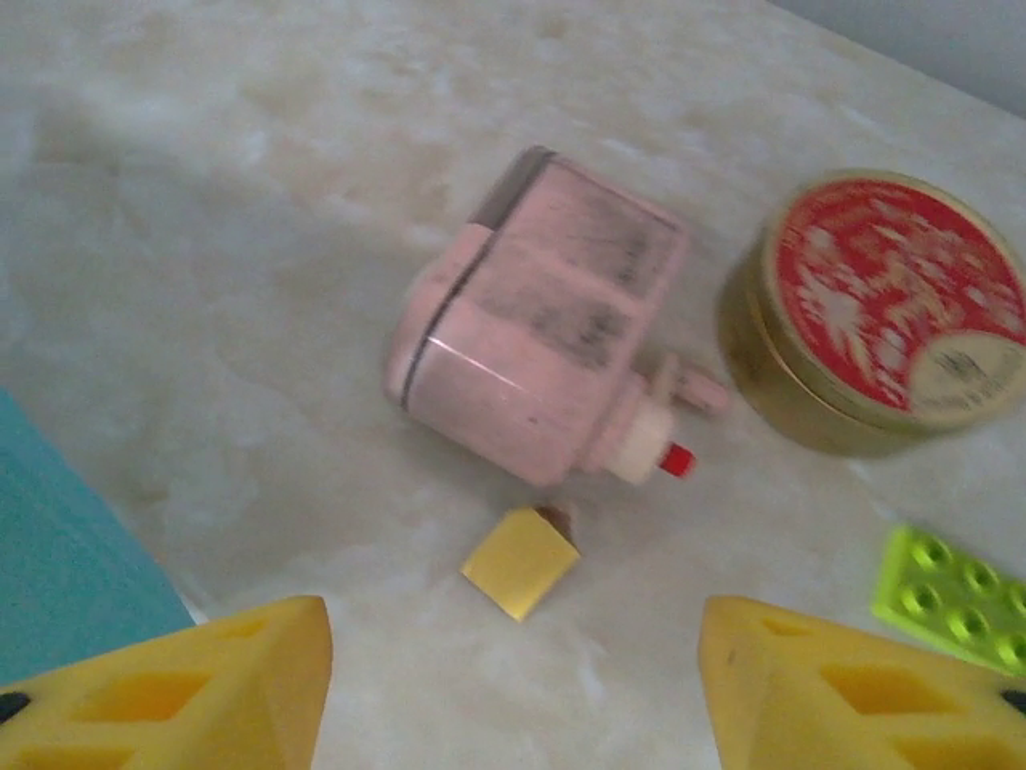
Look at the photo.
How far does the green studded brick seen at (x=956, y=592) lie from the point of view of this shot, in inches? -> About 7.9 inches
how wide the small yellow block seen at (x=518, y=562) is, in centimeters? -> About 2.4 centimeters
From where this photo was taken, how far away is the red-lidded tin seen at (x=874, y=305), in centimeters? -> About 20.3 centimeters
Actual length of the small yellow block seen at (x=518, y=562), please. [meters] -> About 0.038 meters
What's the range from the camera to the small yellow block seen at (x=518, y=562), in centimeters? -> About 19.1 centimeters
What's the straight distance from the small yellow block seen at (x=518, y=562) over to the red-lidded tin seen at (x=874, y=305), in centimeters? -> About 14.1 centimeters
